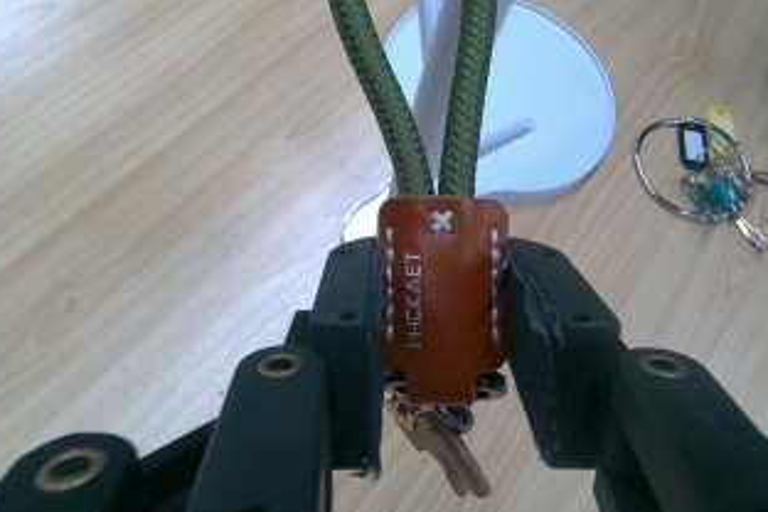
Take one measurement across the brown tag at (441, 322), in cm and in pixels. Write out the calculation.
Real size ≈ 3.8 cm
Edge pixels: (441, 198), (441, 402)
Size in the image = 402 - 198 = 204 px
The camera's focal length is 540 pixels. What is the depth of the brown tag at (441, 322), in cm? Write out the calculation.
Distance from the camera = focal length * real size / size in the image = 540 * 3.8 / 204 = 10.1 cm
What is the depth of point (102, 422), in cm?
26.3
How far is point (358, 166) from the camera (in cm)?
34.0
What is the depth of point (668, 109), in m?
0.410
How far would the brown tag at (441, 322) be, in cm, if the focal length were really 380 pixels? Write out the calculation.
Distance from the camera = focal length * real size / size in the image = 380 * 3.8 / 204 = 7.1 cm
